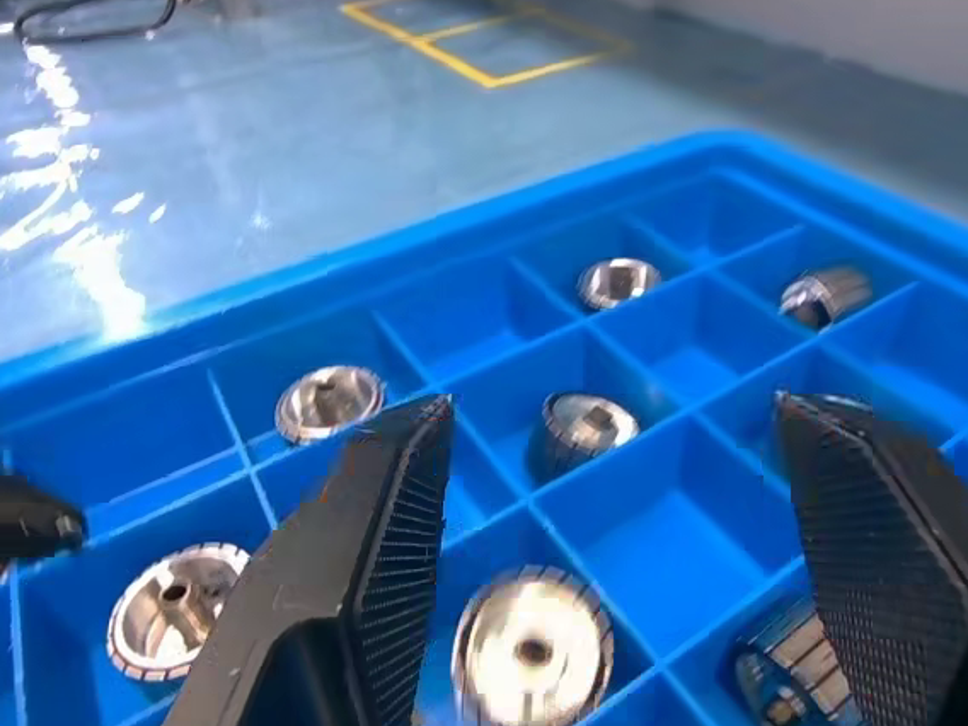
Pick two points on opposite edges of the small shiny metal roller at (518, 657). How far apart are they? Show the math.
True span ≈ 3.9 cm
Endpoints: (452, 657), (612, 657)
Span in the image = 612 - 452 = 160 px
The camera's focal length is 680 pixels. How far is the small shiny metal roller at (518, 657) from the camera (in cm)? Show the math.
Distance from the camera = focal length · true span / span in the image = 680 · 3.9 / 160 = 16.6 cm
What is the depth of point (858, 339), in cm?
23.0
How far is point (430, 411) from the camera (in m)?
0.09
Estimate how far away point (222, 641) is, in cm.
5.9
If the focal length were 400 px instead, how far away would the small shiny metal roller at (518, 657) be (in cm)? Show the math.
Distance from the camera = focal length · true span / span in the image = 400 · 3.9 / 160 = 9.8 cm
